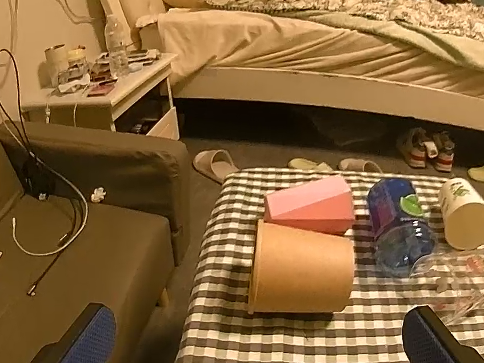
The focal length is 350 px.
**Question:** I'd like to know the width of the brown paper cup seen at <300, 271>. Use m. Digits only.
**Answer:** 0.088

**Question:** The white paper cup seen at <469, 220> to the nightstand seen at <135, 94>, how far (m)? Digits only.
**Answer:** 1.012

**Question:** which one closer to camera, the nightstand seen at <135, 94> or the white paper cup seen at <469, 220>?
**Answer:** white paper cup

